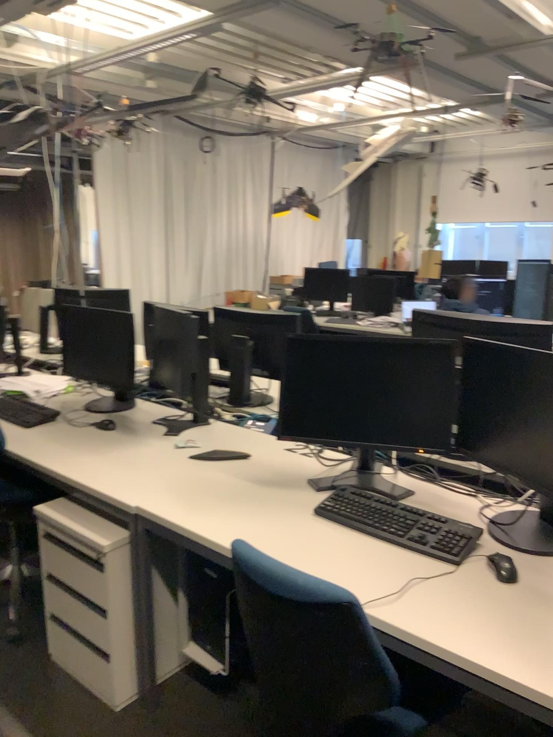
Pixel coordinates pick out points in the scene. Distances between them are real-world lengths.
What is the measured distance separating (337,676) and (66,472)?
1.28 m

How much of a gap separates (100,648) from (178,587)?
323mm

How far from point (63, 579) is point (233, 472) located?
695 millimetres

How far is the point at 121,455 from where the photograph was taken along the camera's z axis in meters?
2.34

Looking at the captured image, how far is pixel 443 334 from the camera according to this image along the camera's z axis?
246 cm

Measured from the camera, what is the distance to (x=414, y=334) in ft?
8.61

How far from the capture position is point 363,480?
2.08m

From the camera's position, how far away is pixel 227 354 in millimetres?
3061

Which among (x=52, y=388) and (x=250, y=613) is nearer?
(x=250, y=613)

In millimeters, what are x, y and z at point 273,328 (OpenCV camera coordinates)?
(-8, -146, 2787)

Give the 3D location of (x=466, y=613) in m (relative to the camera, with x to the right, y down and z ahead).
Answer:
(0.42, 0.55, 1.35)

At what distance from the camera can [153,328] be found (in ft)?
9.09

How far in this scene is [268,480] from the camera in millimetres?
2098

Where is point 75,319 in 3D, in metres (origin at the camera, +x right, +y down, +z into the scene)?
(-1.00, -0.20, 3.07)

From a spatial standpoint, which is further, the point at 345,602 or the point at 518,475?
the point at 518,475

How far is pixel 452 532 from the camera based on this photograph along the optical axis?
1646 millimetres

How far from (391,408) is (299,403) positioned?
302 millimetres

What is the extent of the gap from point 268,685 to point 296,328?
1093 mm

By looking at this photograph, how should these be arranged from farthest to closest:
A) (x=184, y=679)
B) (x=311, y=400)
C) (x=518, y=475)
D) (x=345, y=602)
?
(x=184, y=679)
(x=311, y=400)
(x=518, y=475)
(x=345, y=602)

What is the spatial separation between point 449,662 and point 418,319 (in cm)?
166

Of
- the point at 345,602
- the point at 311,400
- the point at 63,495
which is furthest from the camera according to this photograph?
the point at 63,495

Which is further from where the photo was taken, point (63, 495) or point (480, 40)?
point (480, 40)

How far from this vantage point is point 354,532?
171 cm
